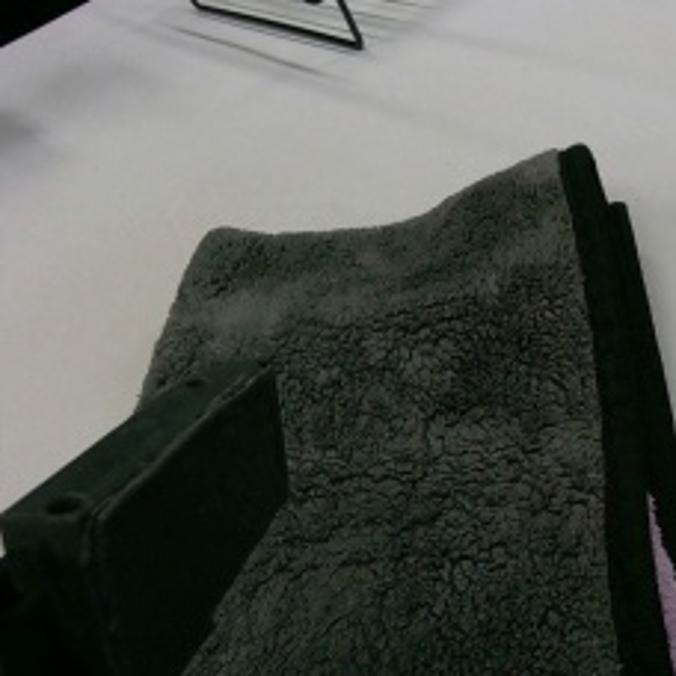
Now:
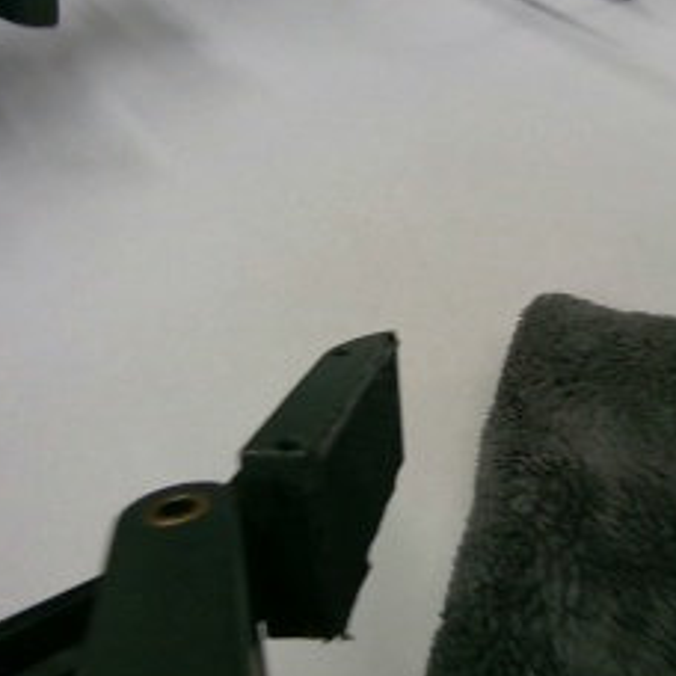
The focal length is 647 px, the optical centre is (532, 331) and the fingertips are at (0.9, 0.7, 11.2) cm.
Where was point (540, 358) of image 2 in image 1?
[203, 267]
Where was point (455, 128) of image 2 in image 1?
[220, 160]
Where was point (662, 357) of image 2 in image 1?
[291, 255]
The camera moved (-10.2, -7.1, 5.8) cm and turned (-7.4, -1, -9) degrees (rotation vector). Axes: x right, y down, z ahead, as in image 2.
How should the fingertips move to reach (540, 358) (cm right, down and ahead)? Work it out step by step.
In image 1: (203, 267)
Lens distortion: small
With the camera's turn undone = (203, 267) rotated by (7.4, 1, 9) degrees = (229, 131)
Shift in x = 229 - 540 = -311 px
Pixels from centre = 229 - 532 = -303 px
Depth = (focal length * move right - pixels from centre * move ahead) / shift = (647 * (-10.2) - (-303) * 5.8) / (-311) = (-6599.4 - (-1757.4)) / (-311) = -4842 / (-311) = 15.6 cm
Right of the camera = (x - centre x) * depth / focal length = (540 - 532) * 15.6 / 647 = 0.2 cm
Down from the camera = (y - centre y) * depth / focal length = (358 - 331) * 15.6 / 647 = 0.7 cm
Offset = (right, down, depth) - fingertips = (0.2, 0.7, 15.6) - (0.9, 0.7, 11.2) = (-0.7, 0.0, 4.4) cm
Between the fingers? no
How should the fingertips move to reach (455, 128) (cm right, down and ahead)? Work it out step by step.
In image 1: (220, 160)
Lens distortion: small
With the camera's turn undone = (220, 160) rotated by (7.4, 1, 9) degrees = (257, 20)
Shift in x = 257 - 455 = -198 px
Pixels from centre = 257 - 532 = -275 px
Depth = (focal length * move right - pixels from centre * move ahead) / shift = (647 * (-10.2) - (-275) * 5.8) / (-198) = (-6599.4 - (-1595)) / (-198) = -5004.4 / (-198) = 25.3 cm
Right of the camera = (x - centre x) * depth / focal length = (455 - 532) * 25.3 / 647 = -3.0 cm
Down from the camera = (y - centre y) * depth / focal length = (128 - 331) * 25.3 / 647 = -7.9 cm
Offset = (right, down, depth) - fingertips = (-3.0, -7.9, 25.3) - (0.9, 0.7, 11.2) = (-3.9, -8.6, 14.1) cm
Between the fingers? no
